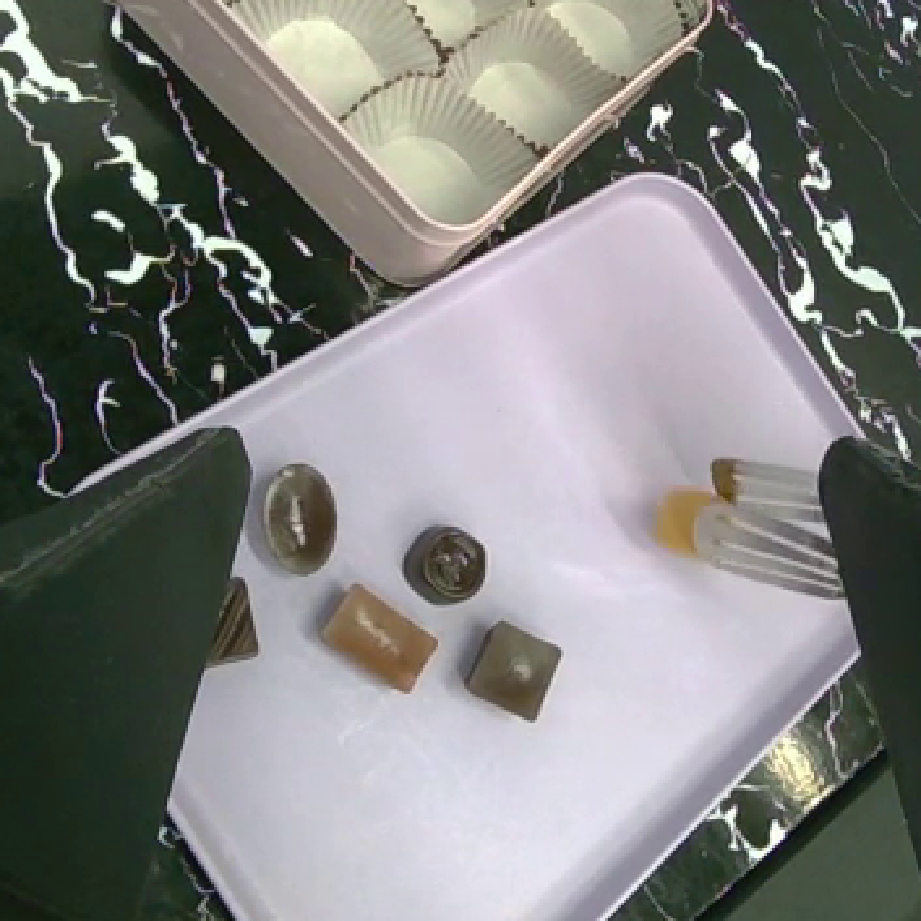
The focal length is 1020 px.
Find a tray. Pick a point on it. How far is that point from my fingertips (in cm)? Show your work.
Where the fingertips would meet: pixel (533, 460), depth ≈ 14.9 cm
Tray: pixel (528, 403), depth ≈ 40.4 cm
Ahead = object depth - fingertip depth = 40.4 - 14.9 = 25.5 cm
Right of the fingertips ≈ -0.5 cm
Down from the fingertips ≈ 1.0 cm
Distance = sqrt(ahead^2 + right^2 + down^2) = sqrt(25.5^2 + (-0.5)^2 + 1.0^2) = 25.5 cm
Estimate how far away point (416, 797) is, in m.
0.344
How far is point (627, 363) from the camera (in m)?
0.428
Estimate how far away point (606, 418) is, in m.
0.416
